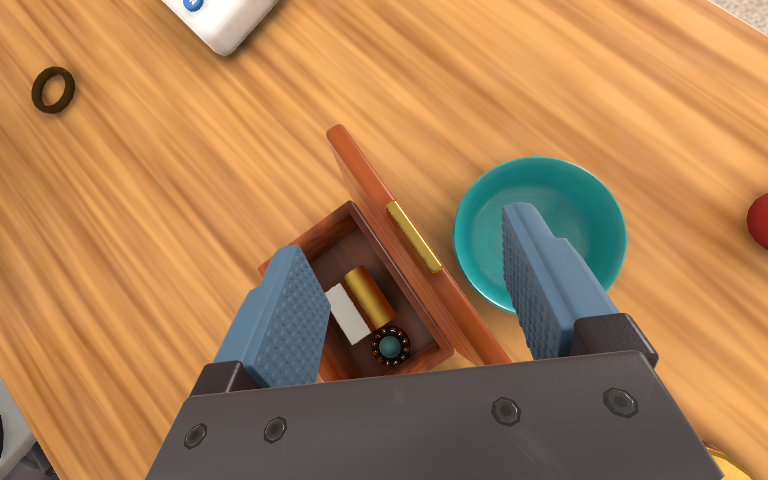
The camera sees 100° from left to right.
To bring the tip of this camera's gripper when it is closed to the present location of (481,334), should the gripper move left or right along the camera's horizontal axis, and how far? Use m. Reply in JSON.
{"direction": "right", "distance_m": 0.038}

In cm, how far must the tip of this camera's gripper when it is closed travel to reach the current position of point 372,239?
15.4

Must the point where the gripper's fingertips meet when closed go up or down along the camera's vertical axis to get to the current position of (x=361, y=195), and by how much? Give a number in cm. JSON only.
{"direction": "up", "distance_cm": 3.6}

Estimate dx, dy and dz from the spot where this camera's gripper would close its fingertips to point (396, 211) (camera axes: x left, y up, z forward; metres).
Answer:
(0.003, 0.022, 0.019)

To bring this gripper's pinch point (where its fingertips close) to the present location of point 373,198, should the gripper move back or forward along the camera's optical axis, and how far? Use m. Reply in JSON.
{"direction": "forward", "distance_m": 0.040}

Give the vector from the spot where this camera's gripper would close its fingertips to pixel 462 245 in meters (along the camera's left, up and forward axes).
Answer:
(-0.066, 0.004, 0.176)

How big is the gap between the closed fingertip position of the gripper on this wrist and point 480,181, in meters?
0.188

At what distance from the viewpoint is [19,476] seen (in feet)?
2.117

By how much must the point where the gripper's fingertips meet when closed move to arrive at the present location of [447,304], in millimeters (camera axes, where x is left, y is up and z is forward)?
(-23, -22, 27)

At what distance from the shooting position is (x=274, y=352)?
97 mm

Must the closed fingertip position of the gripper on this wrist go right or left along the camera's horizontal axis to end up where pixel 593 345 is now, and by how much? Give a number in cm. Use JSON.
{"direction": "right", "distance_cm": 3.4}

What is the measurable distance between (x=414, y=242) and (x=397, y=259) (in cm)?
9.0

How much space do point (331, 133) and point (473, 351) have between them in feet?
0.449

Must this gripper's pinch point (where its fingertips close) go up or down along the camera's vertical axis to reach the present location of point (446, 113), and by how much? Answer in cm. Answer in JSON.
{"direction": "up", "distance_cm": 14.9}

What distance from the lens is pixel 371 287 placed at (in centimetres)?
31.1

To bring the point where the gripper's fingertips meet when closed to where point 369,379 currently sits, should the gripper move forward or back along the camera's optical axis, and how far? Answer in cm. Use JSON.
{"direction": "back", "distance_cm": 6.4}

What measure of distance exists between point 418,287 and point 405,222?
3.26 inches

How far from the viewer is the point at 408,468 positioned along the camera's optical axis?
0.052 metres

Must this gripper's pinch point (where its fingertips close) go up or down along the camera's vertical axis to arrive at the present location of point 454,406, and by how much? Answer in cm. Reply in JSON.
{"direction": "down", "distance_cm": 2.1}

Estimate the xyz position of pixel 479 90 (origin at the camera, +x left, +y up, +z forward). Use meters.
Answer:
(-0.105, 0.164, 0.355)
